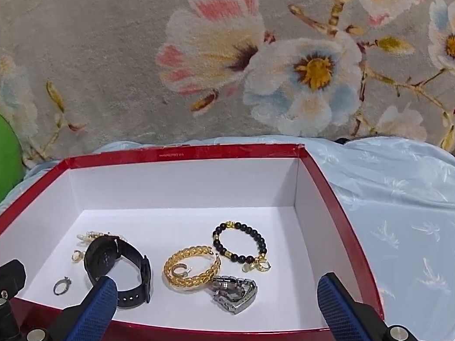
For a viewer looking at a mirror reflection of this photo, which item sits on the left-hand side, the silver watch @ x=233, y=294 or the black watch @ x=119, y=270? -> the silver watch
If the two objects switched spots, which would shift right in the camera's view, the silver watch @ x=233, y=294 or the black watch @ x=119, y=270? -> the black watch
